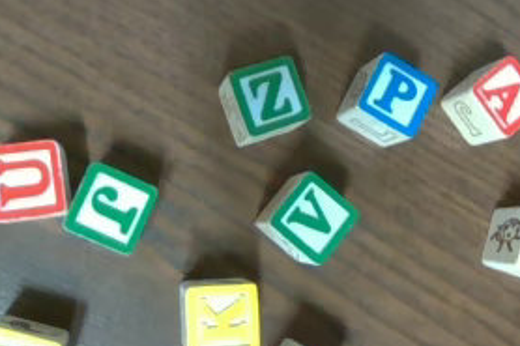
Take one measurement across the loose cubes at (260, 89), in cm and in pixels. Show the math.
True span ≈ 3.2 cm
Endpoints: (253, 64), (274, 136)
Apparent span = √((274 - 253)² + (136 - 64)²) = 75 px
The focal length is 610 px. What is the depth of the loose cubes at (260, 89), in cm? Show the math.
Depth = focal length · true span / apparent span = 610 · 3.2 / 75 = 26.0 cm
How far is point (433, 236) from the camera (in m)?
0.30
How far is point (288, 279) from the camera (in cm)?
28.9
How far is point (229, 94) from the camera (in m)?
0.27
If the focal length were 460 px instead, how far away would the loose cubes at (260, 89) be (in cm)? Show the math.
Depth = focal length · true span / apparent span = 460 · 3.2 / 75 = 19.6 cm
